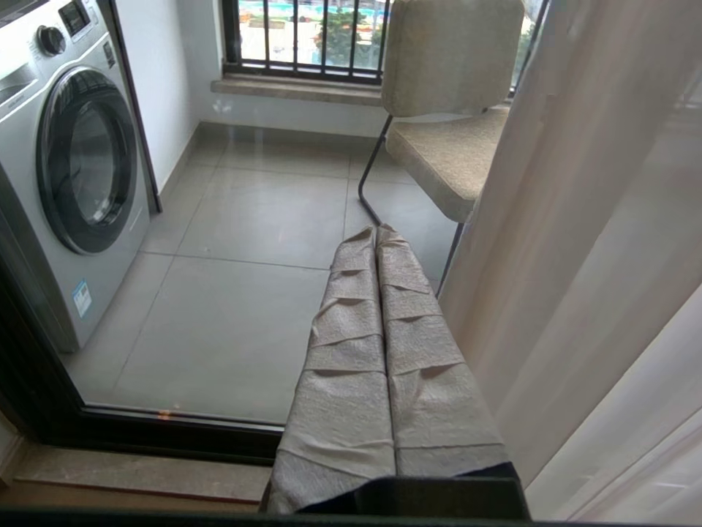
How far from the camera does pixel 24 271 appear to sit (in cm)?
102.7

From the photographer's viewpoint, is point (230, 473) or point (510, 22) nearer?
point (230, 473)

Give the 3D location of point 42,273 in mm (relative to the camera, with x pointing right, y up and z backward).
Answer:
(-717, -23, -1073)

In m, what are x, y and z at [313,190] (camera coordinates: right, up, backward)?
(-0.153, 0.290, -1.925)

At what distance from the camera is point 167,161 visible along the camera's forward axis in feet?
5.787

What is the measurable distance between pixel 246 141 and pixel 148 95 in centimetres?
59.2

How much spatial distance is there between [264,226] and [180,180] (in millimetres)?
434

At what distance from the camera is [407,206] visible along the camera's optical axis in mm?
1913

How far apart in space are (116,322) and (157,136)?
2.211 feet

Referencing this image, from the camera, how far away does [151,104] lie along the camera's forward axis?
158.1cm

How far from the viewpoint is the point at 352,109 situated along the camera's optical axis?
205.8cm

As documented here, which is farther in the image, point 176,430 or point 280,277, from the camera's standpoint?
point 280,277

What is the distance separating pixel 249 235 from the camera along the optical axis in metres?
1.717

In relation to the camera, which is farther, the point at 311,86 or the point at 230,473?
the point at 311,86

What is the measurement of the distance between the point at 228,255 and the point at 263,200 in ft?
1.056

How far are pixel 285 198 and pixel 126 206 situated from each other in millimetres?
632

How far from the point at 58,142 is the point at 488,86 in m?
1.404

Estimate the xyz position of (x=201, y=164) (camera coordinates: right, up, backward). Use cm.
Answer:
(-62.5, 41.1, -196.7)

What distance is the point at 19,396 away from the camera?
40.49 inches

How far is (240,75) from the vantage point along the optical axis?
201.9 centimetres

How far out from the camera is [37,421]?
3.578 ft
